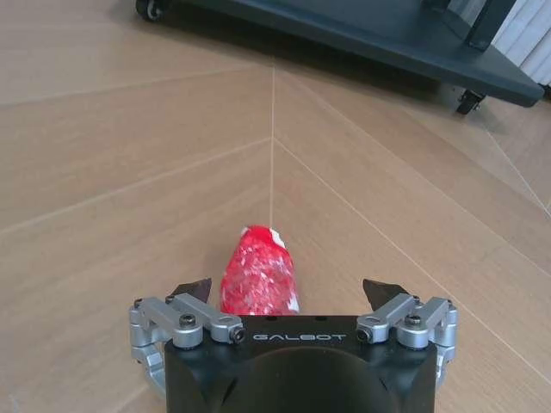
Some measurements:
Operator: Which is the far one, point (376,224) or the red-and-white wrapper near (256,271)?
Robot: Point (376,224) lies farther out.
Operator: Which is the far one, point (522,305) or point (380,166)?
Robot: Point (380,166) lies farther out.
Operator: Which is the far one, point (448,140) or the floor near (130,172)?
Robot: Point (448,140) lies farther out.
